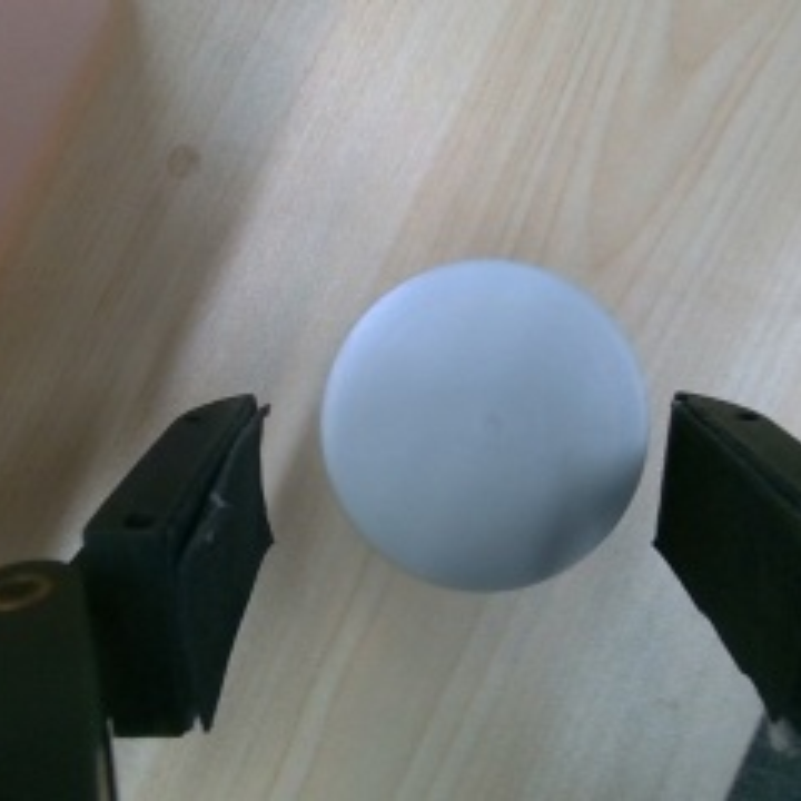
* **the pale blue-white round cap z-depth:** 90 millimetres.
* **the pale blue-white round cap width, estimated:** 41 millimetres.
